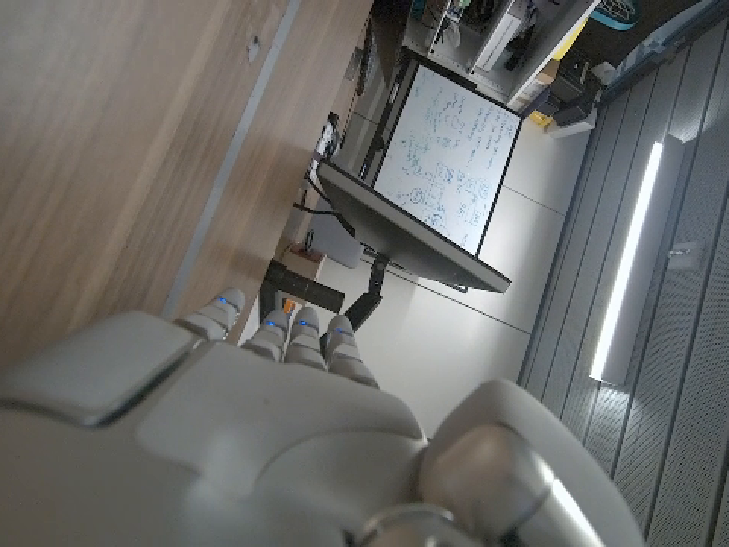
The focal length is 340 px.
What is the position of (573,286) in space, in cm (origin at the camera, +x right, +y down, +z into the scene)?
(136.3, 7.9, 213.3)

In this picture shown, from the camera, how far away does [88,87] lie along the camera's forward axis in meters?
0.124

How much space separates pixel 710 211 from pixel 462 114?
1.358 m

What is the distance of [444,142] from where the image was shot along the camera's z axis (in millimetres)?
2154

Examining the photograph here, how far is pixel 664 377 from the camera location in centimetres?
138.8

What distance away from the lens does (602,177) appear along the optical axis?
2234mm

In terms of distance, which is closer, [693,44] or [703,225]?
[703,225]

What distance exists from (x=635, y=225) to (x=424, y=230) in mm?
1682

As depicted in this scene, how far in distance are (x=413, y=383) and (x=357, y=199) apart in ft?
6.384

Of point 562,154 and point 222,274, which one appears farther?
point 562,154

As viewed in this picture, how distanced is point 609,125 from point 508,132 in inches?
32.31

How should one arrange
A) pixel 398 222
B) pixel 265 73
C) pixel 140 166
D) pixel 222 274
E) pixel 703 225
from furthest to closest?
1. pixel 703 225
2. pixel 398 222
3. pixel 222 274
4. pixel 265 73
5. pixel 140 166

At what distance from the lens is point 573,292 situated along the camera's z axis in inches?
83.38

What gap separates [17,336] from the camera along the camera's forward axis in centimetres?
13.2

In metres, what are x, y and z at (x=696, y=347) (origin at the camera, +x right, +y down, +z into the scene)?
(1.351, 0.277, 1.306)

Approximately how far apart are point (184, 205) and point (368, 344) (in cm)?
211.2

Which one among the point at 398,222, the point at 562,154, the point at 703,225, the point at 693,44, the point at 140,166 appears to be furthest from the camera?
the point at 562,154

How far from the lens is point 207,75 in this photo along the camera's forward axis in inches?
7.46

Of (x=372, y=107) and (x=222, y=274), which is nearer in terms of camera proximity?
(x=222, y=274)

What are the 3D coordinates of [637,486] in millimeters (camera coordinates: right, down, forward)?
(1142, 825, 1342)

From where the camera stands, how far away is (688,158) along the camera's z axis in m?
1.635

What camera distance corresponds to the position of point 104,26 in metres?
0.121

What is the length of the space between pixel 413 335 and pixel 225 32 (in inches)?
87.27
